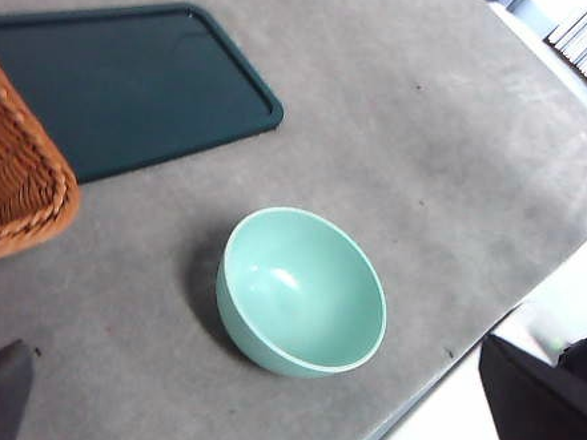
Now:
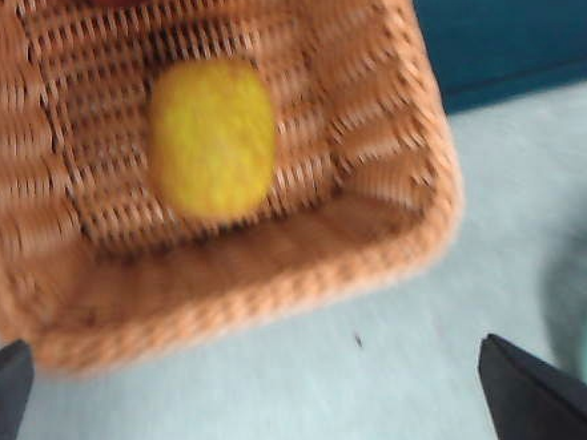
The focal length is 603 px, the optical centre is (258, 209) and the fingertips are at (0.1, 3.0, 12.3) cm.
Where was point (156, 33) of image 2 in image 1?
out of view
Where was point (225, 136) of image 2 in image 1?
out of view
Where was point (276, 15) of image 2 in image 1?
out of view
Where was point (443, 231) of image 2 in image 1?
[70, 207]
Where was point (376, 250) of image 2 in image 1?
[17, 224]
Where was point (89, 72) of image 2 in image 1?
out of view
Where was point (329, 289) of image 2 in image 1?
out of view
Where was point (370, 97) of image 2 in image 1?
out of view
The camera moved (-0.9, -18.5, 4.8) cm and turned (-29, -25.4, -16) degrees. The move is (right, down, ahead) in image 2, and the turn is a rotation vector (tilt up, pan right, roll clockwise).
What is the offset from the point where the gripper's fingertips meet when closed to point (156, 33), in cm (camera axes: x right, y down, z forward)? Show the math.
In image 1: out of view, so can't triangulate
Depth by eye ≈ 29.3 cm
Right of the camera = (x − centre x) × depth ÷ focal length = (156 − 258) × 29.3 ÷ 603 = -5.0 cm
Down from the camera = (y − centre y) × depth ÷ focal length = (33 − 209) × 29.3 ÷ 603 = -8.6 cm
From the fingertips = (right, down, depth) − fingertips = (-5.0, -8.6, 29.3) − (0.1, 3.0, 12.3) = (-5.1, -11.6, 17.0) cm
Between the fingers? no
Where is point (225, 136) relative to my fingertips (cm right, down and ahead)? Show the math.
In image 1: out of view, so can't triangulate
Depth by eye ≈ 24.7 cm
Right of the camera = (x − centre x) × depth ÷ focal length = (225 − 258) × 24.7 ÷ 603 = -1.4 cm
Down from the camera = (y − centre y) × depth ÷ focal length = (136 − 209) × 24.7 ÷ 603 = -3.0 cm
From the fingertips = (right, down, depth) − fingertips = (-1.4, -3.0, 24.7) − (0.1, 3.0, 12.3) = (-1.5, -6.0, 12.4) cm
Between the fingers? no
